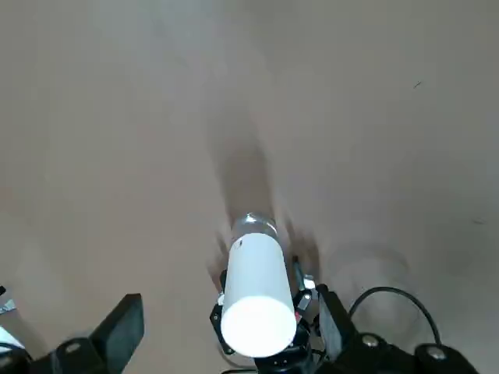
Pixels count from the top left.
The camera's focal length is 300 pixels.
Prompt: I need the width of the white cylindrical lid near (x=259, y=319).
A) 7.8 centimeters B) 5.3 centimeters
Response: B) 5.3 centimeters

